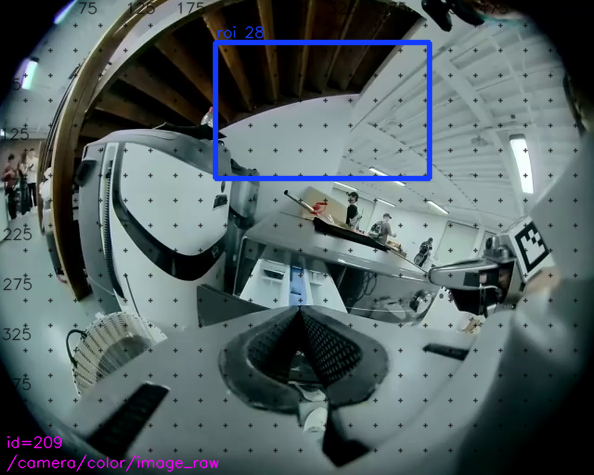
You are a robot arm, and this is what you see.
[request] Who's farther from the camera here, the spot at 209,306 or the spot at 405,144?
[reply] the spot at 405,144
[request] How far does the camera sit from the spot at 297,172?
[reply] 153 cm
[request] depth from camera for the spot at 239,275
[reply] 27 cm
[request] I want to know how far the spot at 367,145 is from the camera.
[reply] 254 cm
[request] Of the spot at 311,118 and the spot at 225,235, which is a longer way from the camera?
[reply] the spot at 311,118
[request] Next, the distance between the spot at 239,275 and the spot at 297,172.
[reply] 151 cm
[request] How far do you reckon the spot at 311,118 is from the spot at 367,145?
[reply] 192 cm
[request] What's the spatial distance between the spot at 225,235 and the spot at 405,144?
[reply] 320 cm
